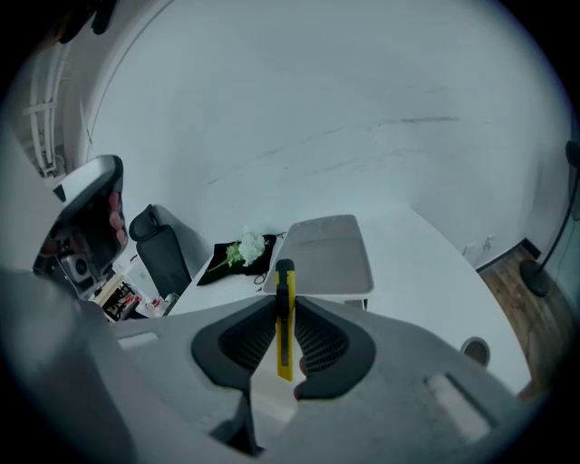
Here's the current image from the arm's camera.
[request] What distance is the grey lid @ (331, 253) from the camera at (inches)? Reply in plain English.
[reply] The grey lid @ (331, 253) has a depth from the camera of 11.0 in.
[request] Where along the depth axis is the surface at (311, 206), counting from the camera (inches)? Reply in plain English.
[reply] The range from the camera to the surface at (311, 206) is 19.1 in.
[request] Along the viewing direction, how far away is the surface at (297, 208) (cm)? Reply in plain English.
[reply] From the viewpoint of this photo, the surface at (297, 208) is 50.1 cm away.
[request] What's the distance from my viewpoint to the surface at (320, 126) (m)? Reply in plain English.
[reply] The distance between the lens and the surface at (320, 126) is 0.354 m.
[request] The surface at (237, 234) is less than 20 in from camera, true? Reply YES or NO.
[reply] NO
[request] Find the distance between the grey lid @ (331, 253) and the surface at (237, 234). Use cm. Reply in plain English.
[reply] The 3D distance between the grey lid @ (331, 253) and the surface at (237, 234) comes to 47.0 cm.
